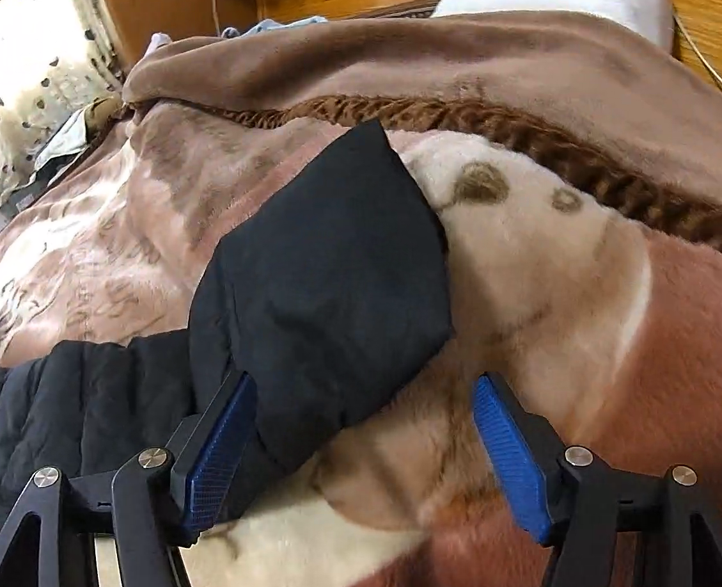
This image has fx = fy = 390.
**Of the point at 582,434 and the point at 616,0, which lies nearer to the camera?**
the point at 582,434

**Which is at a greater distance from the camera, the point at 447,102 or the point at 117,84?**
the point at 117,84

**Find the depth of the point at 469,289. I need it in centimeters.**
about 14.8 cm

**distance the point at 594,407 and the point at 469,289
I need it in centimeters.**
about 6.6 cm

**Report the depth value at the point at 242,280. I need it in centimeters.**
about 17.8 cm

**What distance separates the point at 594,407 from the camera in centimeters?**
about 11.4 cm

